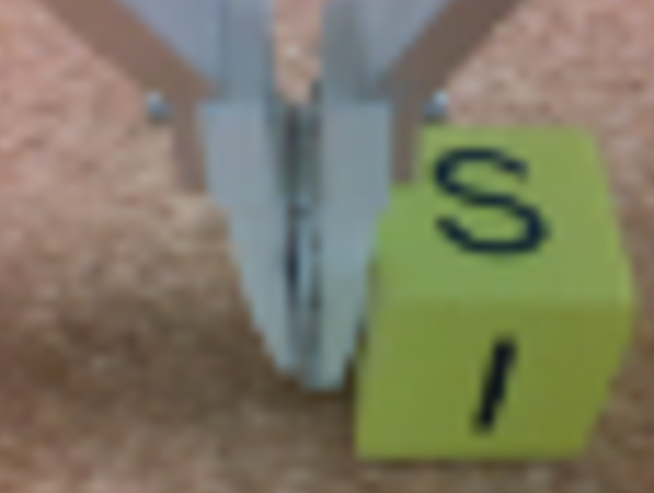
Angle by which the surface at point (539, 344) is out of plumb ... 1°
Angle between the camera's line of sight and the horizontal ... 47°
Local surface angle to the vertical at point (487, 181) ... 88°
